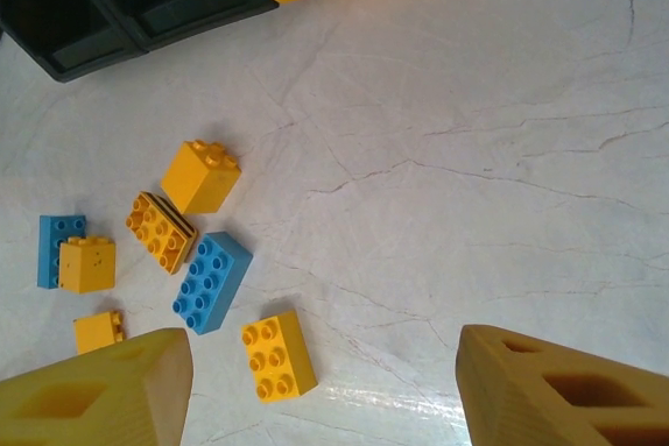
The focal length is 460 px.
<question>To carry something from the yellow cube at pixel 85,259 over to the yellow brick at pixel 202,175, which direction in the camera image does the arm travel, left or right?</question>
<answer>Right</answer>
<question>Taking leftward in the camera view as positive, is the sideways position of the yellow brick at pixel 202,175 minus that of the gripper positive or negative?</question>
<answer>Positive</answer>
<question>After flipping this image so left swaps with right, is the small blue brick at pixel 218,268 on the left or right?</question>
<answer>Right</answer>
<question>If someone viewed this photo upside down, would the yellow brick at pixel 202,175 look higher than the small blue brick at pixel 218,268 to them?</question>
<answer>No</answer>
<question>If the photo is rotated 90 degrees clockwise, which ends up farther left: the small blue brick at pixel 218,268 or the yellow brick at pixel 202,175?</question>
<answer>The small blue brick</answer>
